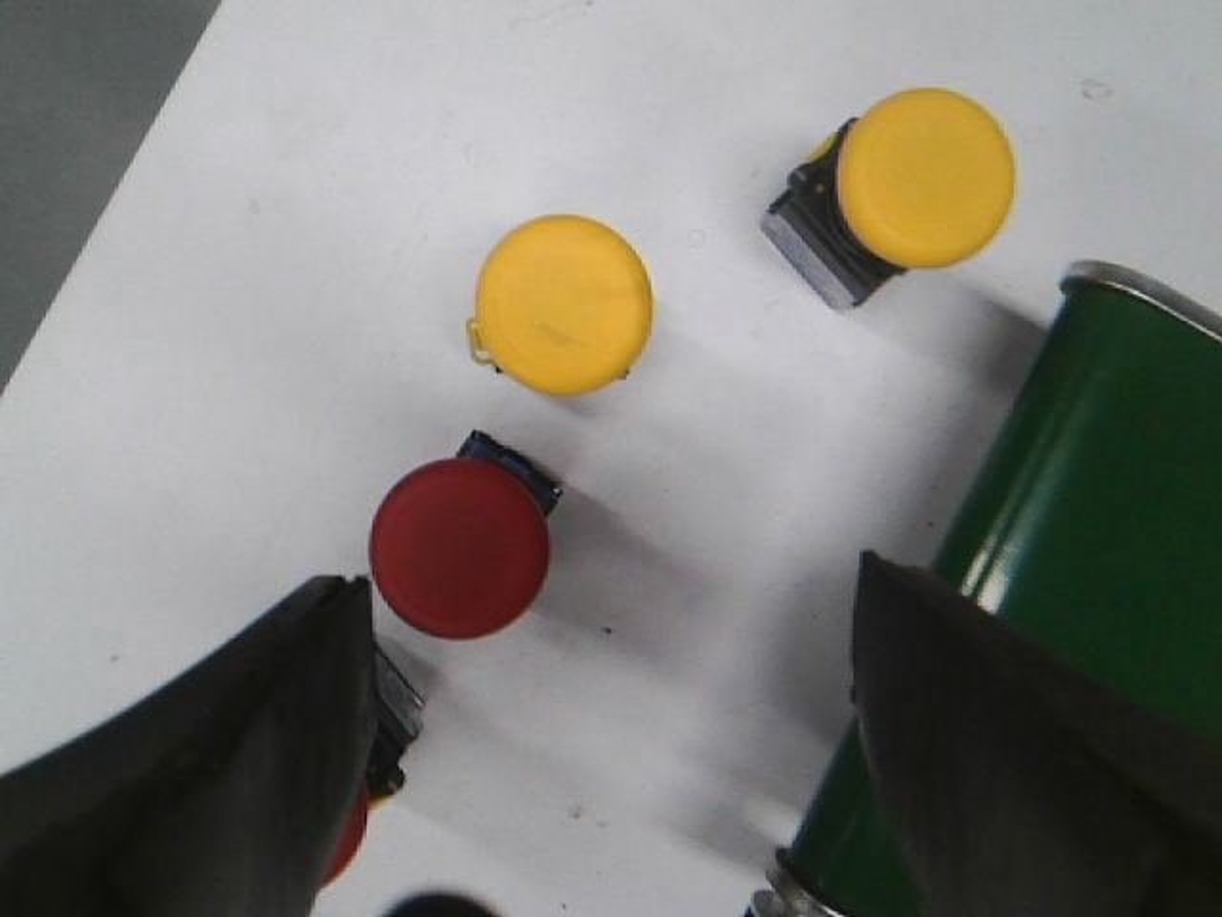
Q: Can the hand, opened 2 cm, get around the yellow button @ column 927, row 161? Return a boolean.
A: false
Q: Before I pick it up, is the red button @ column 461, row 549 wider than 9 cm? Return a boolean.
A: false
